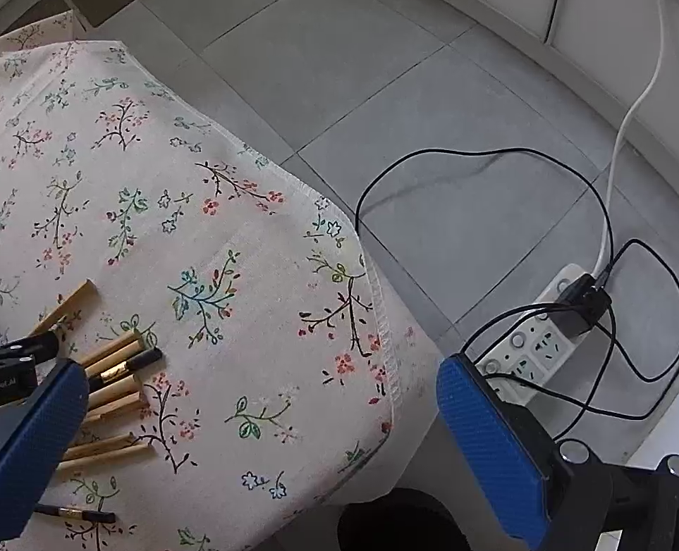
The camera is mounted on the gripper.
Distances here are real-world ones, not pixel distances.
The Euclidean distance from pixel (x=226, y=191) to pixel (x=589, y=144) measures 50.5 cm.
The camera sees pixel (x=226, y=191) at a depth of 25.3 cm.
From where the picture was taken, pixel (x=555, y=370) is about 41.3 cm away.
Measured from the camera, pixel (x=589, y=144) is 50.8 cm away.
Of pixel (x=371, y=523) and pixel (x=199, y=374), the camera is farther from pixel (x=371, y=523).
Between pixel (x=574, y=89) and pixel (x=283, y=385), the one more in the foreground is pixel (x=283, y=385).
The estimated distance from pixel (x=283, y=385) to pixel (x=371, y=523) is 24.4 cm.
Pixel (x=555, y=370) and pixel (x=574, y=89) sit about 39.2 cm from each other.
